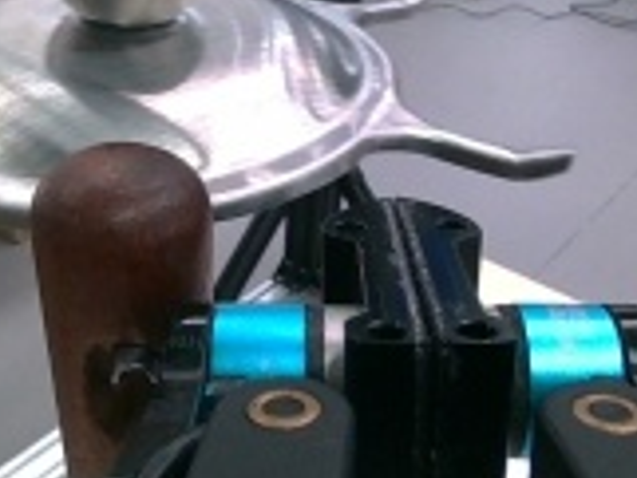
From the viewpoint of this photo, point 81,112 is 120 mm away.
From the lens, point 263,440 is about 67 mm away.
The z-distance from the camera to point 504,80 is 2680 mm.
